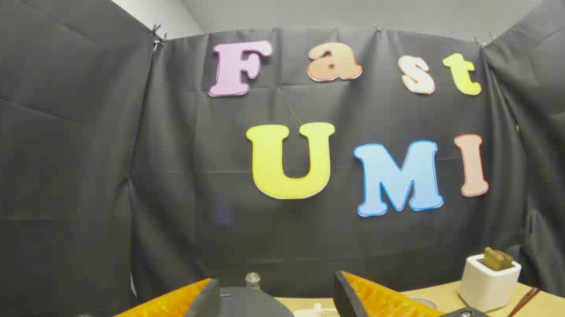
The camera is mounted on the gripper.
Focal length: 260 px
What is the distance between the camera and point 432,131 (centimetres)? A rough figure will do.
98 centimetres

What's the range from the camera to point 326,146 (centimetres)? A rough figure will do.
97 centimetres

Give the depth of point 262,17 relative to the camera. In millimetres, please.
3028 millimetres

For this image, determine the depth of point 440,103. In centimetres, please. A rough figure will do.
101 centimetres

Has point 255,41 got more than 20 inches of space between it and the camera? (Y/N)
Y

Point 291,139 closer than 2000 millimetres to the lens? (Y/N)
Y

